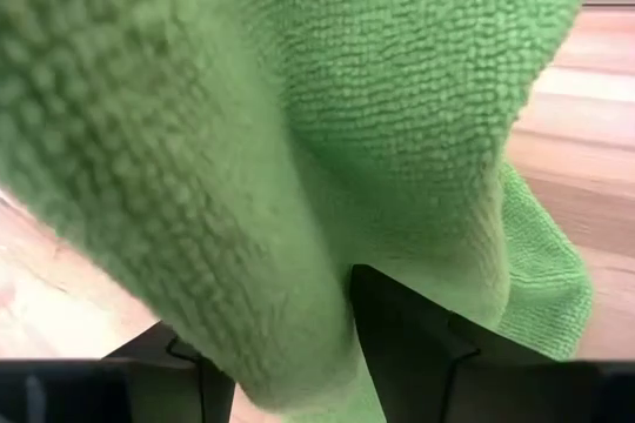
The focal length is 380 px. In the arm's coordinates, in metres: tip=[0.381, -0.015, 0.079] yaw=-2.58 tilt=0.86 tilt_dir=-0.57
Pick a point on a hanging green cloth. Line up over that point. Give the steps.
Hanging green cloth: at (283, 212)
Spot straight below the gripper: (304, 278)
Gap right in the picture ≈ 0.010 m, ignoring height (the point only appears left of the landing spot because of the viewpoint)
Gap up in the picture ≈ 0.005 m
Picture right, in the arm's axes = (cos(yaw), sin(yaw)) = (cos(-2.58), sin(-2.58)) = (-0.846, -0.533)
Picture up, in the arm's axes = (-sin(yaw), cos(yaw)) = (0.533, -0.846)
Move = gap right × picture right + gap up × picture up = 0.010 × (-0.846, -0.533) + 0.005 × (0.533, -0.846) = (-0.006, -0.010) m
Target = tip + move = (0.381, -0.015) + (-0.006, -0.010) = (0.375, -0.025) m
Length of the move = √((-0.006)² + (-0.010)²) = 0.012 m
Lined up already (within 0.02 m)? 0.012 < 0.02, so yes
